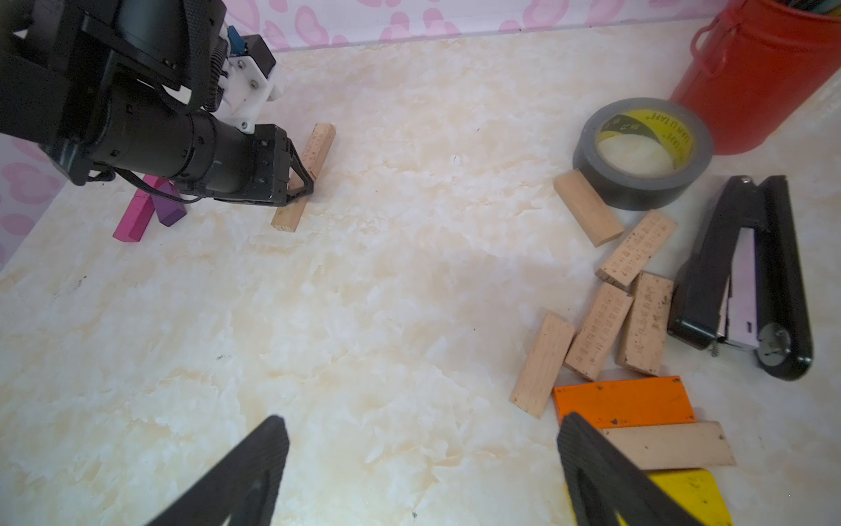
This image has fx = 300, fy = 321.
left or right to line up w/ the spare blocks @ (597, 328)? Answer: right
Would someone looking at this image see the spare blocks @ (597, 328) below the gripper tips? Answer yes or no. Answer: No.
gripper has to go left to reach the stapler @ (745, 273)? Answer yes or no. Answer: No.
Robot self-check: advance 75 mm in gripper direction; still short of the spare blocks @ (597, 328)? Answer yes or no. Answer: Yes.
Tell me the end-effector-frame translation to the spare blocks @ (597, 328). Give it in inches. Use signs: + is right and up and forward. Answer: (5.8, -2.5, 5.3)
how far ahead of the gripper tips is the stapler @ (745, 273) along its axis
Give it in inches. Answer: 5.5
